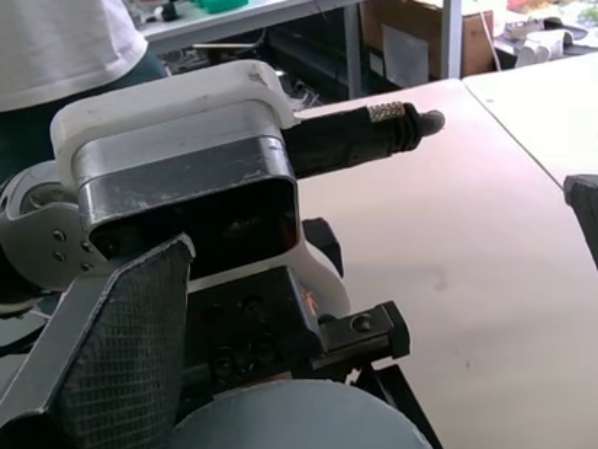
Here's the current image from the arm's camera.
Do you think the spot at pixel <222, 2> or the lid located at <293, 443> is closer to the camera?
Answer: The lid located at <293, 443>
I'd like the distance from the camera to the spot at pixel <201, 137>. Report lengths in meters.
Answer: About 0.116 m
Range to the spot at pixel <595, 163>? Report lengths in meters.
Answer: About 0.445 m
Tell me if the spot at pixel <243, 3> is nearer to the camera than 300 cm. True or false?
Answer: True
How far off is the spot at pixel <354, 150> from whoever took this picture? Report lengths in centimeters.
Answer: About 16.9 cm
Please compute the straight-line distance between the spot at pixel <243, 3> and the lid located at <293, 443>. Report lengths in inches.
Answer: About 47.0 in
